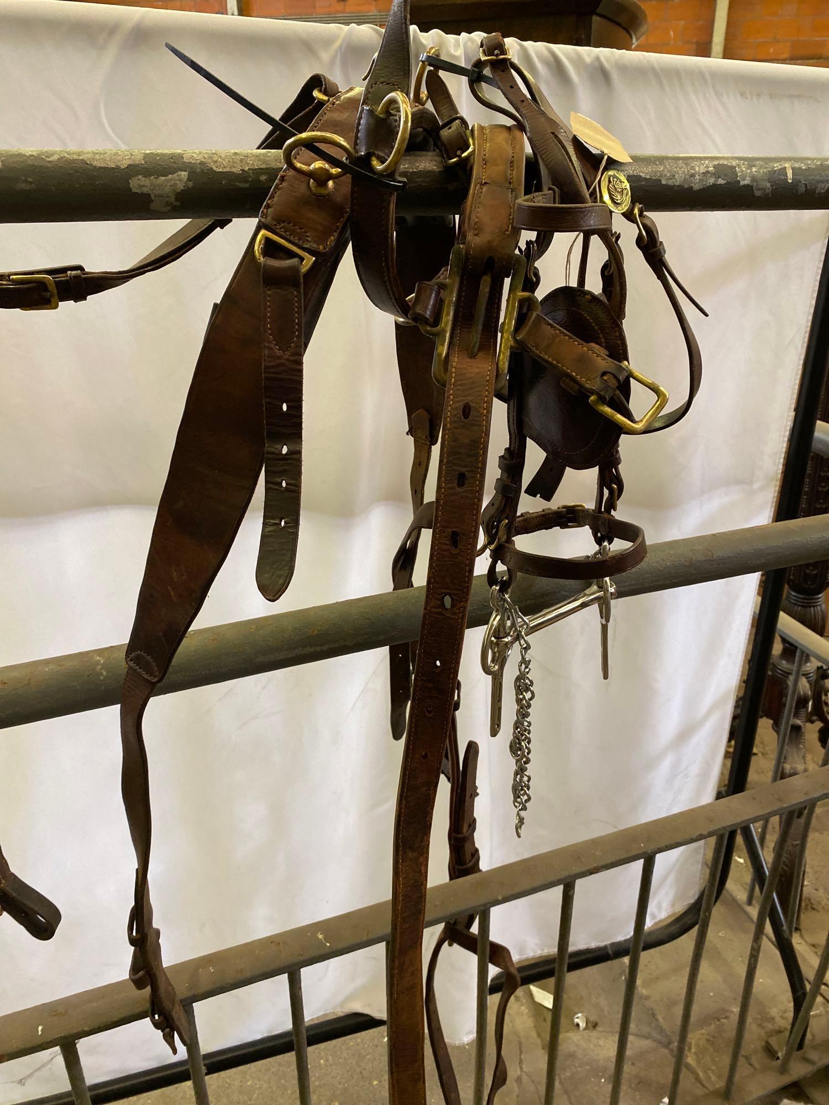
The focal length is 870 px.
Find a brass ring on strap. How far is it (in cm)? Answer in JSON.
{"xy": [401, 131], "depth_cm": 65.1}
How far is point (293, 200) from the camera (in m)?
0.690
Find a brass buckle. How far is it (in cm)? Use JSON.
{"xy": [512, 318], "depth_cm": 72.9}
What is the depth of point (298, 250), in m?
0.695
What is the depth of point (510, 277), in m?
0.739
